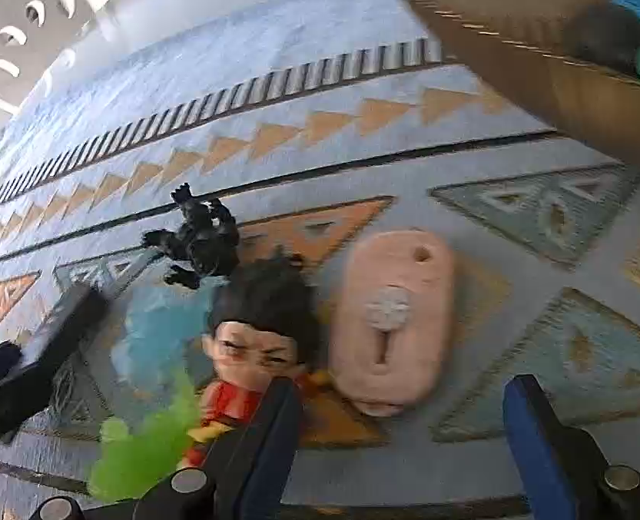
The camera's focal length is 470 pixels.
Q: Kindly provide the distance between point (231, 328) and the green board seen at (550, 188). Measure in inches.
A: I can't spot any green board.
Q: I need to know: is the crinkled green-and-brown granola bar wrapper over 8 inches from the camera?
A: I don't see the crinkled green-and-brown granola bar wrapper anywhere in the frame.
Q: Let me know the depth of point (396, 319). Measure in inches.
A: 5.2 inches.
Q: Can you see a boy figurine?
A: Yes.
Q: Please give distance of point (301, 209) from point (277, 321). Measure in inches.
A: 2.5 inches.
